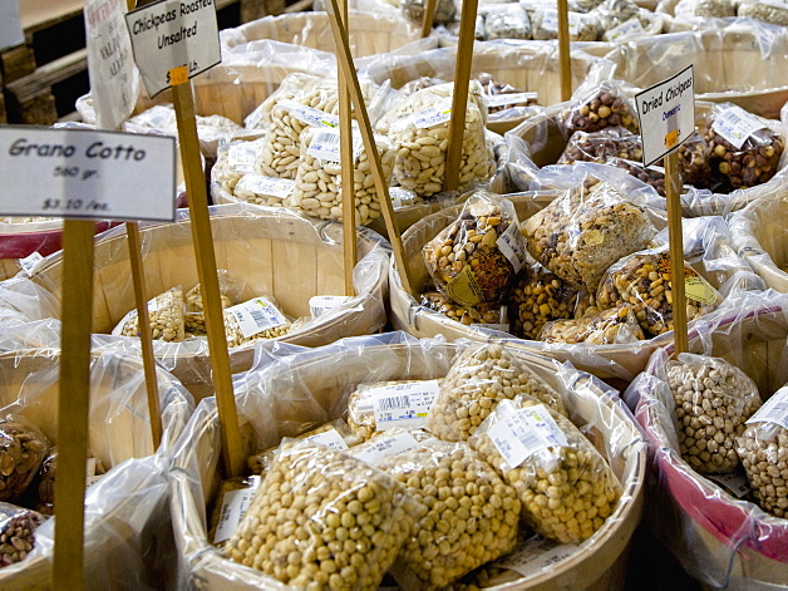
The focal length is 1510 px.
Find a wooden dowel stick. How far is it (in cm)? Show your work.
Position in the image: (207, 271)
Endpoints: (177, 68), (237, 474)
Apparent span = sqrt((237 - 177)^2 + (474 - 68)^2) = 410 px
Actual span ≈ 36.1 cm
Depth = focal length * actual span / apparent span = 1510 * 36.1 / 410 = 133.0 cm
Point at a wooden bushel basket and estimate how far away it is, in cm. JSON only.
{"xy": [172, 260], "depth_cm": 175.4}
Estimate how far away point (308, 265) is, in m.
1.747
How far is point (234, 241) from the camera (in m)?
1.745
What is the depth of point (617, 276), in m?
1.578
